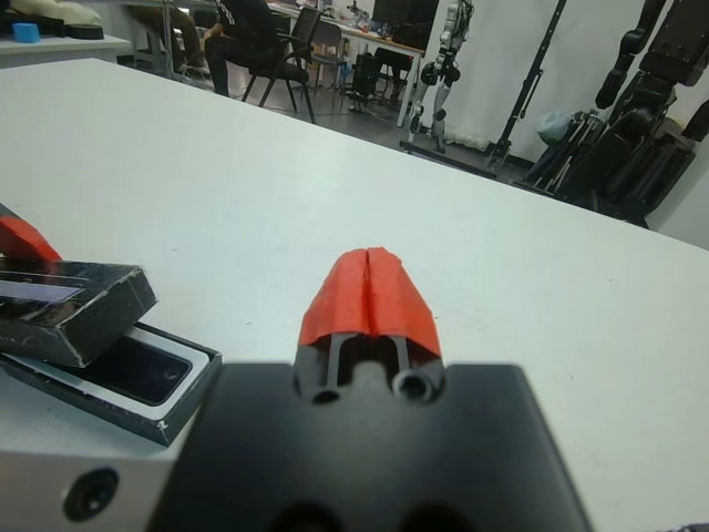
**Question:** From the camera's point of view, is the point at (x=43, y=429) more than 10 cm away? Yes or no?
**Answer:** yes

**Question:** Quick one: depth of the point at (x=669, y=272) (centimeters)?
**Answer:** 45

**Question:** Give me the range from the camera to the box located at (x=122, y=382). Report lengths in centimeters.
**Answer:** 17

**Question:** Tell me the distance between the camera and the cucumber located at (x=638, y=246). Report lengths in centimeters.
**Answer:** cucumber not visible

